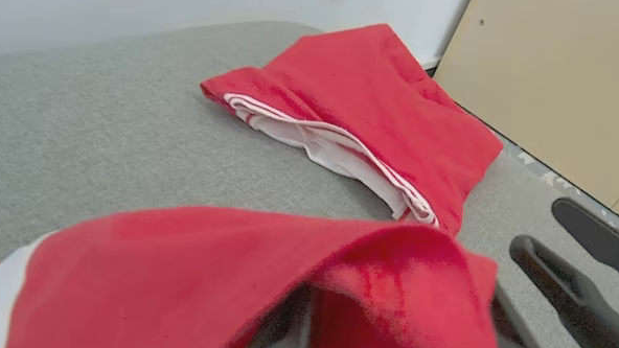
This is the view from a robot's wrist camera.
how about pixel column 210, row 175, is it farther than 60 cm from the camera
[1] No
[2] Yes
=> [1]
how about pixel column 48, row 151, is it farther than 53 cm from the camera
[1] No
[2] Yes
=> [1]
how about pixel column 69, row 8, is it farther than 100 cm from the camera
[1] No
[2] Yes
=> [1]
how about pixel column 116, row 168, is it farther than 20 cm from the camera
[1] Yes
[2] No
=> [1]
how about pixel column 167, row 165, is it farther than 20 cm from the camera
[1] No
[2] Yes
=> [2]
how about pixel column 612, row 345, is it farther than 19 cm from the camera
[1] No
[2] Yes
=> [1]
